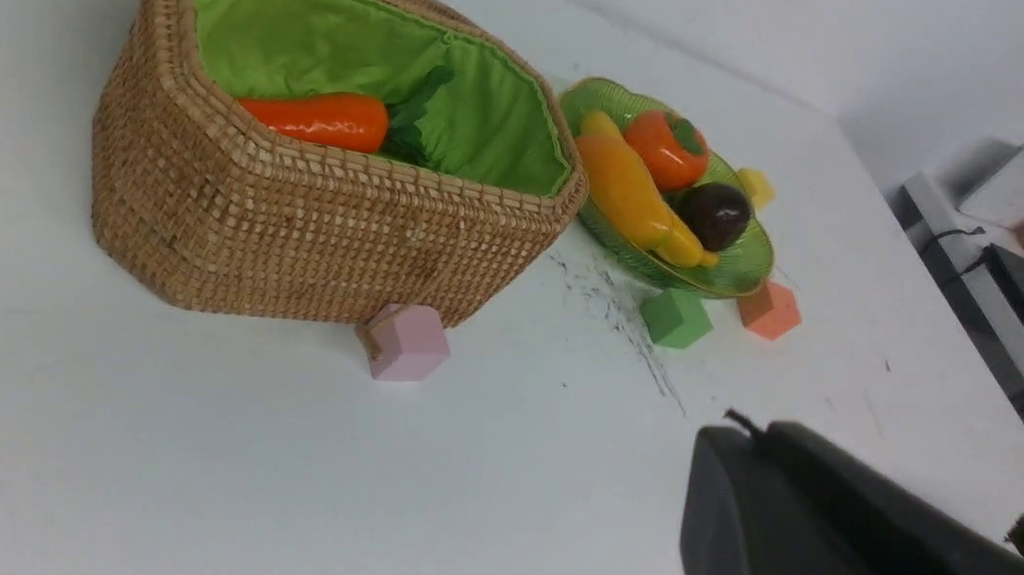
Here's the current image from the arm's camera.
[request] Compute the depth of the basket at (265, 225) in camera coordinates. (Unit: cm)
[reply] 43.7 cm.
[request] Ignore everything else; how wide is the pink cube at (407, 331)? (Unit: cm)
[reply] 4.8 cm.
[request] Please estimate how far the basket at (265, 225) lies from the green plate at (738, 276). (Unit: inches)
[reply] 20.3 in.
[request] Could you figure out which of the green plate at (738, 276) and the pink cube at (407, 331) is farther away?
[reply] The green plate.
